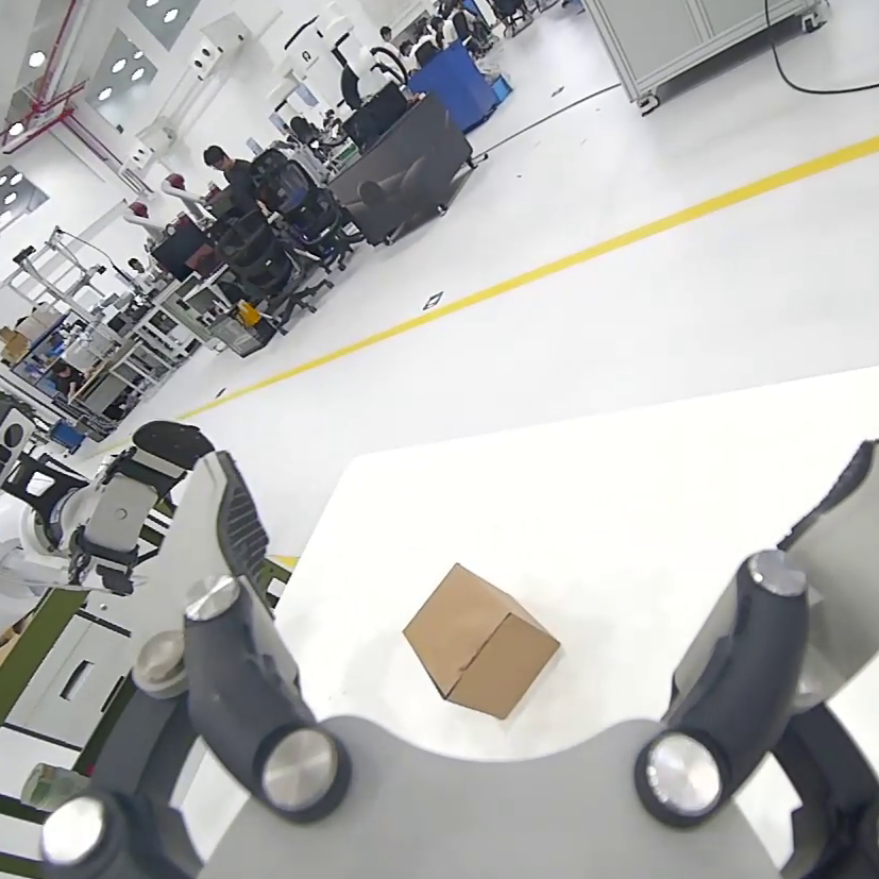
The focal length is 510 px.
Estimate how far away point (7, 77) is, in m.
4.486
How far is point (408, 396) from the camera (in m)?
2.342
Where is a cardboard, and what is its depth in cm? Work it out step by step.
Location: (472, 635)
Edge pixels: (421, 606), (529, 685)
Span in pixels = √((529 - 421)² + (685 - 606)²) = 134 px
True span ≈ 11.4 cm
Distance = focal length · true span / span in pixels = 510 · 11.4 / 134 = 43.4 cm
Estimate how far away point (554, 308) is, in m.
2.083
